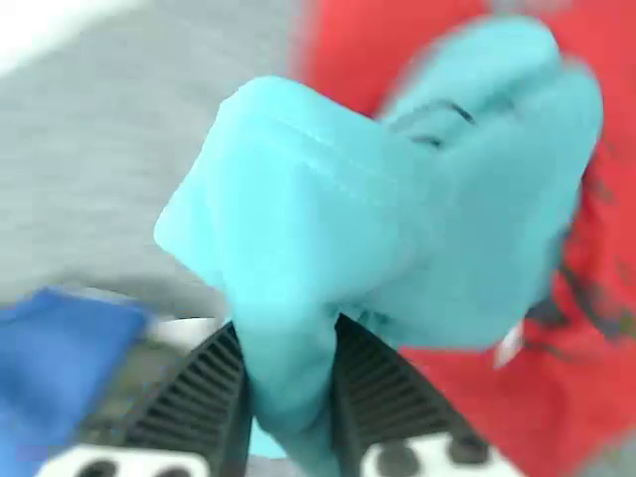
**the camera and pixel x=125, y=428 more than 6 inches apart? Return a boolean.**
False

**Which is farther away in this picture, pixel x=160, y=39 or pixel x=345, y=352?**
Pixel x=160, y=39

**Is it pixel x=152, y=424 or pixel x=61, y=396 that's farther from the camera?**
Pixel x=61, y=396

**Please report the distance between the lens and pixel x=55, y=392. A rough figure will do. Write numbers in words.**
Nine inches

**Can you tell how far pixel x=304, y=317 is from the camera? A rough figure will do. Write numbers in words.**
Four inches

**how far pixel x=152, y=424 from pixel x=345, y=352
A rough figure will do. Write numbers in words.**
Two inches

